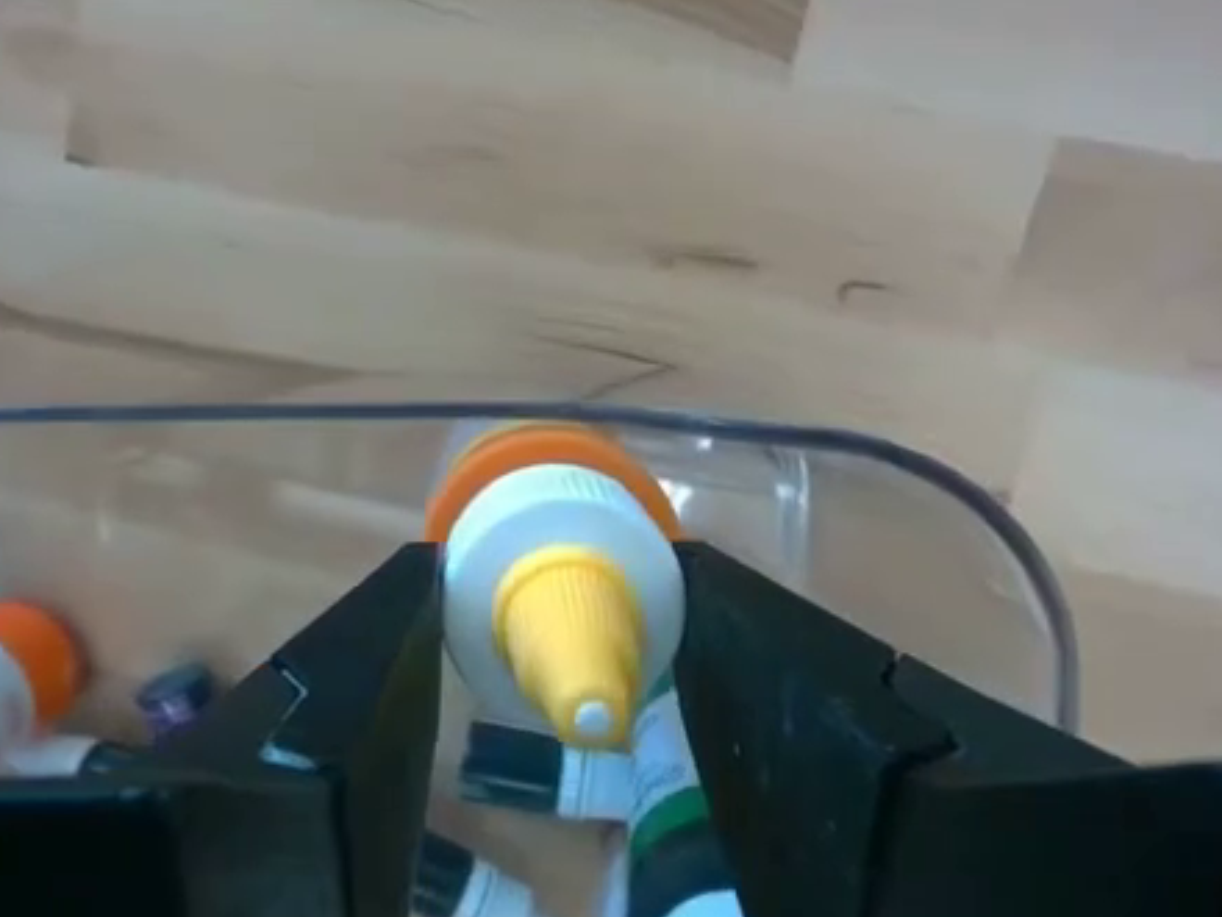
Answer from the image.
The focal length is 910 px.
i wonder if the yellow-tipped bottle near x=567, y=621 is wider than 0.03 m no
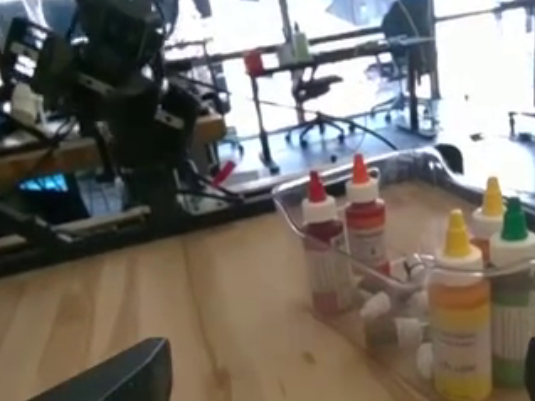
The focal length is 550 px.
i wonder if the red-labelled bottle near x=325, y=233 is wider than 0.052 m no
